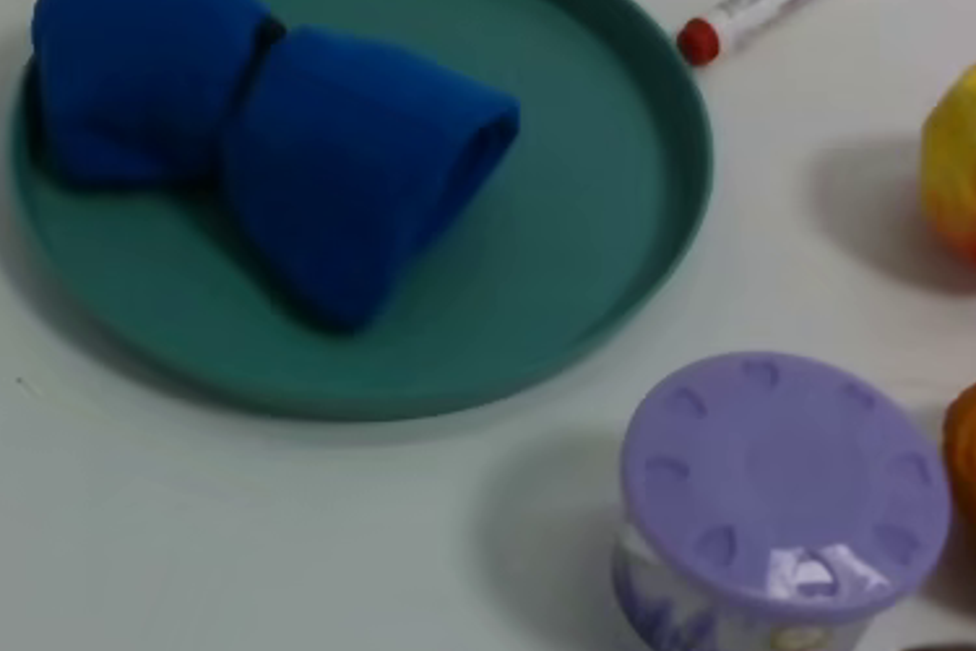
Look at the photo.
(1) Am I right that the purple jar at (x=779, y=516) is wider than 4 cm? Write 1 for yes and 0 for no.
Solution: 1
